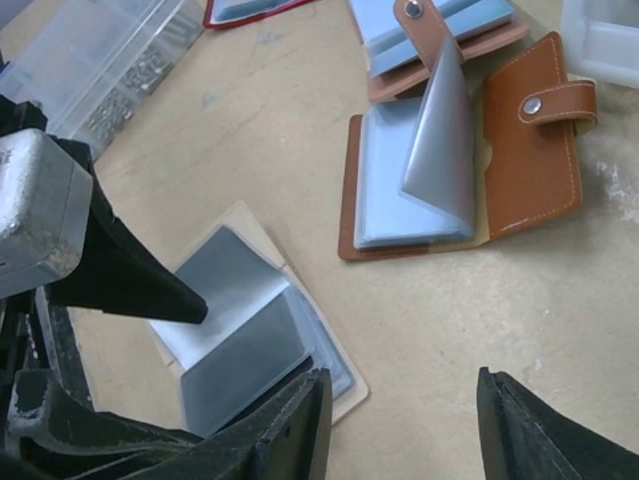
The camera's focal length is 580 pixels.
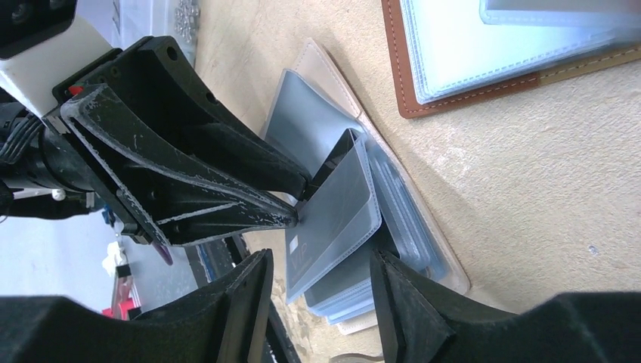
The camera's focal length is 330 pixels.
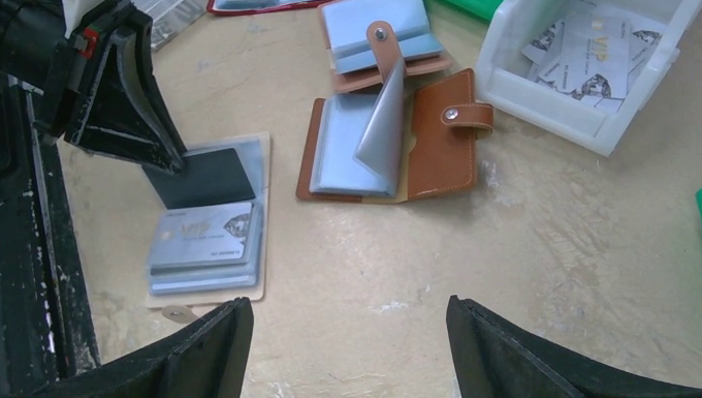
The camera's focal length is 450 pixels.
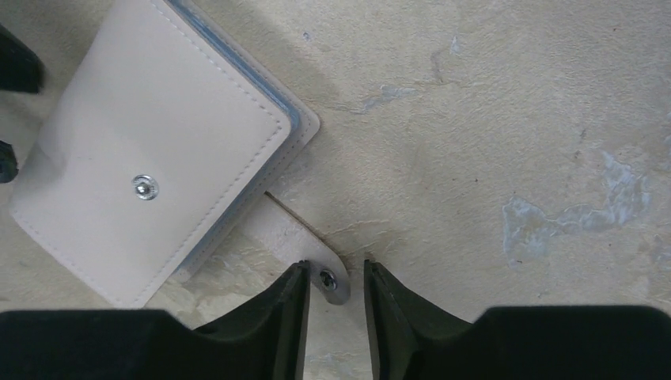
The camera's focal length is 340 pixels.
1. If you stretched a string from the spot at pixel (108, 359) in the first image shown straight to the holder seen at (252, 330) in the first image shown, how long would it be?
Approximately 5.5 inches.
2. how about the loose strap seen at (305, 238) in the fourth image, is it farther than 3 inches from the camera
yes
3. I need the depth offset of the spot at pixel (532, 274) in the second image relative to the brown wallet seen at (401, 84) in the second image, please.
I'd say -1.0 inches.
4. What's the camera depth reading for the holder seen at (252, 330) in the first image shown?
Estimated at 14.1 inches.
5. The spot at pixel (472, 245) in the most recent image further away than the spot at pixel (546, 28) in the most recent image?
yes
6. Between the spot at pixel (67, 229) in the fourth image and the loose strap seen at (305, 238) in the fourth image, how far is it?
Just about 3.6 inches.
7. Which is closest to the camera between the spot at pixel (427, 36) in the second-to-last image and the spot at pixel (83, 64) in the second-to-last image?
It looks like the spot at pixel (83, 64) in the second-to-last image is nearer.
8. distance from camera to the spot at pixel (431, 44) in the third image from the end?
It's about 4.9 inches away.
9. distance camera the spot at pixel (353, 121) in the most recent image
Estimated at 5.3 inches.
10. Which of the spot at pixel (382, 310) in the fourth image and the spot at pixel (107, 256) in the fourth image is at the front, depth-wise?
Pretty sure it's the spot at pixel (382, 310) in the fourth image.
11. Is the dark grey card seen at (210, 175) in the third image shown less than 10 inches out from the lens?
no
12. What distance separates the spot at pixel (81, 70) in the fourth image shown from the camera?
Looks like 4.4 inches.
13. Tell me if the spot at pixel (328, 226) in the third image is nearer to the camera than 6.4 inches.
no
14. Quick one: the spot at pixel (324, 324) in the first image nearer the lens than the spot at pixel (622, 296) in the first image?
no
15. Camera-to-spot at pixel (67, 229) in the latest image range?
5.1 inches from the camera.
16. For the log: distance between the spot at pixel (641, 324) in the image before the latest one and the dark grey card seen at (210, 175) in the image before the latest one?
The distance is about 13.6 inches.
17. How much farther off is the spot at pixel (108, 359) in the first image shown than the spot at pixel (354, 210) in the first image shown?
About 2.9 inches.
